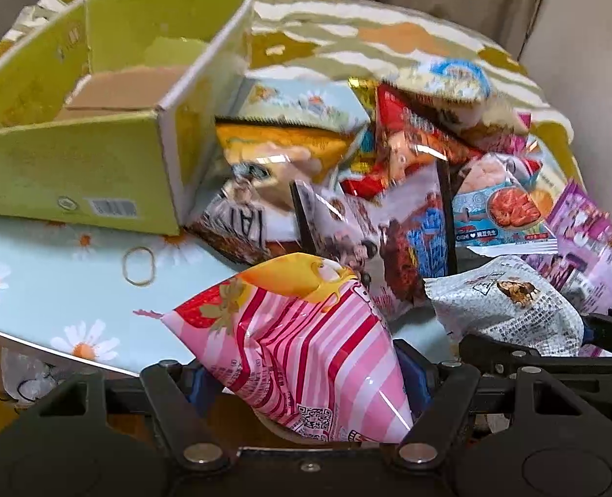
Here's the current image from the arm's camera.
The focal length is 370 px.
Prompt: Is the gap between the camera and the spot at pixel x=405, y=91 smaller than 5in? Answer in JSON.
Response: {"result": false}

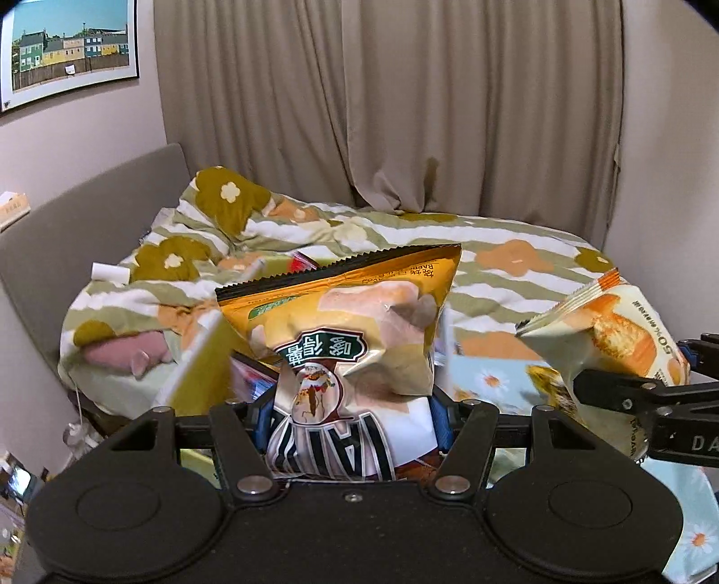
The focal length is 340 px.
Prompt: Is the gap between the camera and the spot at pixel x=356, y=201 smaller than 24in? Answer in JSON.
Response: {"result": false}

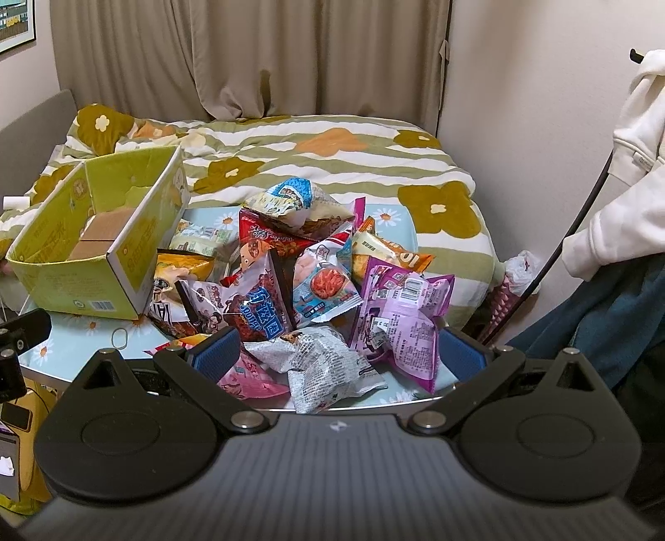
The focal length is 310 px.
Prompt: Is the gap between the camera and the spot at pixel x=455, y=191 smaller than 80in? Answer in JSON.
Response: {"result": true}

